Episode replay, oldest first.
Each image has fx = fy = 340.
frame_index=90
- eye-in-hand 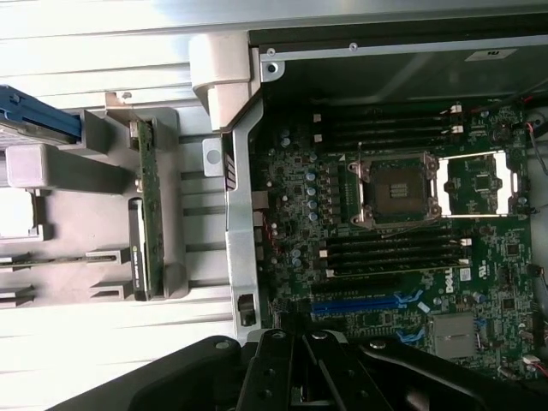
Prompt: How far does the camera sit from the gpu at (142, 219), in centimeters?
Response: That's 28.8cm.

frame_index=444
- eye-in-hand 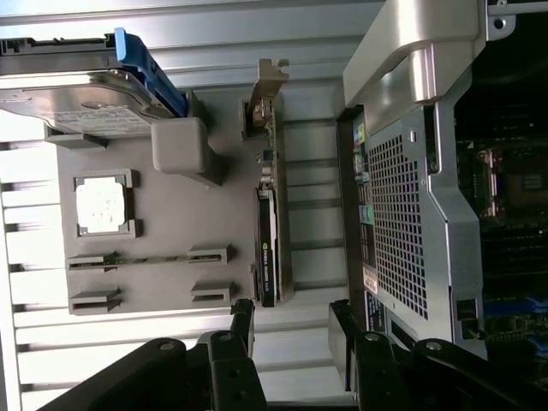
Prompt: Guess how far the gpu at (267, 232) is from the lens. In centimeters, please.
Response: It's roughly 24.9cm from the lens.

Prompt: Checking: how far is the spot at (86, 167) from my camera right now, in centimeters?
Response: I'd estimate 32.1cm.

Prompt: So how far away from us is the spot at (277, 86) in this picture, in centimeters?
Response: About 21.7cm from the camera.

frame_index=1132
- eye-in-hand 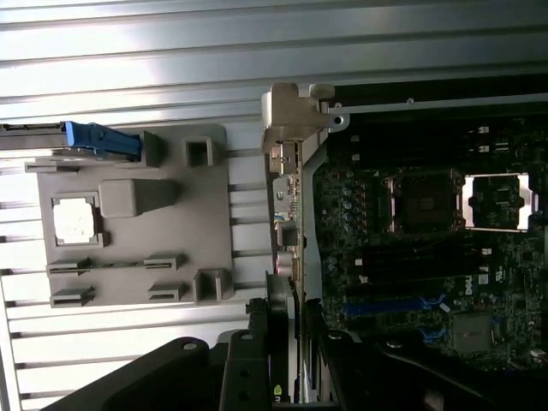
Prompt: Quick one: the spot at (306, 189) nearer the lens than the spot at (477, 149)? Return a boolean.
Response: true

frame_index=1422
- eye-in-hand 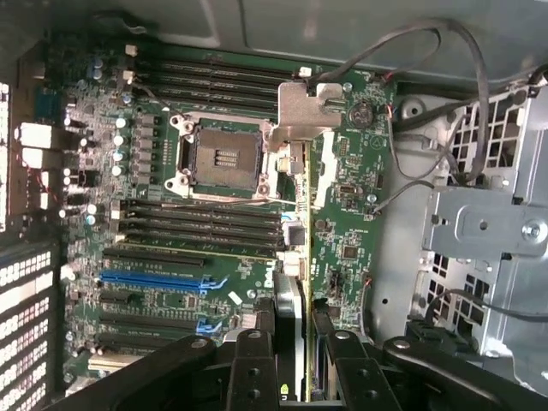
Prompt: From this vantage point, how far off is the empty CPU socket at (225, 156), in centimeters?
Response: I'd estimate 29.6cm.

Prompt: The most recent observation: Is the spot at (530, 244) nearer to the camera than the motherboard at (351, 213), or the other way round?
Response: The spot at (530, 244) is closer to the camera.

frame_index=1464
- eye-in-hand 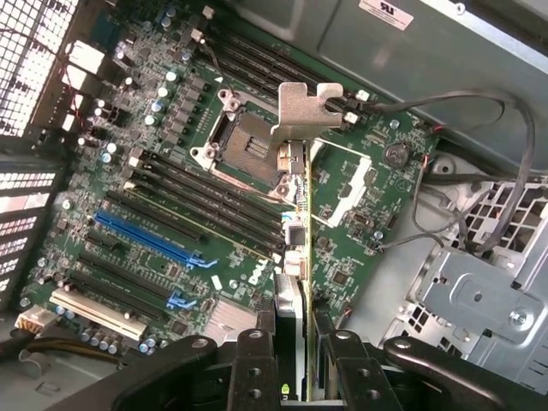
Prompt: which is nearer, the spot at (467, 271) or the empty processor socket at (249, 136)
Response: Looks like the spot at (467, 271).

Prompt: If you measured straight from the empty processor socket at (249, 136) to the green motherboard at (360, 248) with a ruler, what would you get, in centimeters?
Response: About 14.3cm apart.

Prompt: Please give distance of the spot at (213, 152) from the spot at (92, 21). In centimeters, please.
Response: That's roughly 14.0cm.

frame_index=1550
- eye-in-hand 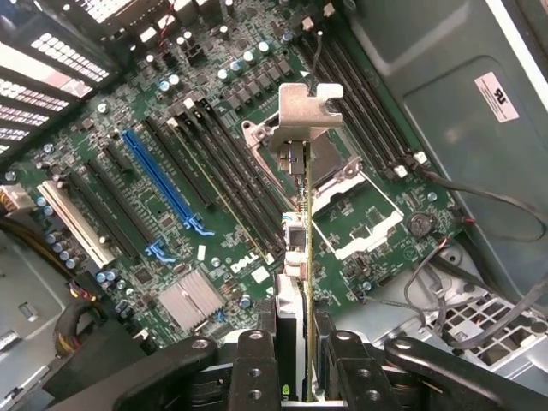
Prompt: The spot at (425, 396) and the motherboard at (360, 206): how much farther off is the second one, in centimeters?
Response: Close to 20.9cm.

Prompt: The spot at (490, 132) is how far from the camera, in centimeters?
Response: It's roughly 21.4cm from the lens.

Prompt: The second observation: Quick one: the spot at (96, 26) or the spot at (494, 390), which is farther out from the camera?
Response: I think the spot at (96, 26).

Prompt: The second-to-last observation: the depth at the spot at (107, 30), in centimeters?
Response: About 27.8cm.

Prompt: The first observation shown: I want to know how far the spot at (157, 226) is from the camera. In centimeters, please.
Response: It's 32.2cm away.

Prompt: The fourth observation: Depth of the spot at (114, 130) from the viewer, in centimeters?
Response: Approximately 29.2cm.

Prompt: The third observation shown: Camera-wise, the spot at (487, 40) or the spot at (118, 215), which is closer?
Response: It's the spot at (118, 215).

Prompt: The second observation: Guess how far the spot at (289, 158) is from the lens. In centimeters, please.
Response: About 33.0cm.

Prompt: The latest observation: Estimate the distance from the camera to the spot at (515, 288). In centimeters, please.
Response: Depth: 31.4cm.

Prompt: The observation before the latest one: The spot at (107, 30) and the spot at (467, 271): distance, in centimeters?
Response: I get 33.8cm.

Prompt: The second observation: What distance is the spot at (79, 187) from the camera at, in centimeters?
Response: About 30.9cm from the camera.

